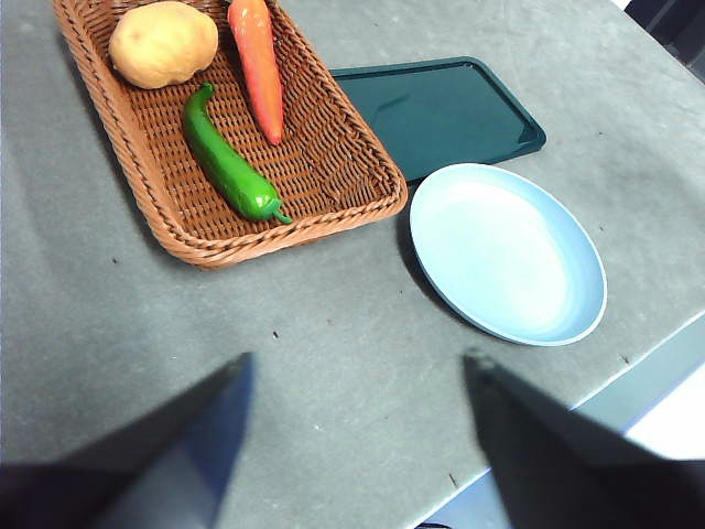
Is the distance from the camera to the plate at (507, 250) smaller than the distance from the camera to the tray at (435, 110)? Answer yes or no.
Yes.
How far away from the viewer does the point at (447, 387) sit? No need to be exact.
38 cm.
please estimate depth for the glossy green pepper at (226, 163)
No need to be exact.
38 cm.
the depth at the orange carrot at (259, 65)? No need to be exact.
44 cm.
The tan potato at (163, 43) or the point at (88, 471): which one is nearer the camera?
The point at (88, 471).
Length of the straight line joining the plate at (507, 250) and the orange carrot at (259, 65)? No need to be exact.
29 cm.
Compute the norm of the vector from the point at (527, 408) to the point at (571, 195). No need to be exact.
53 cm.
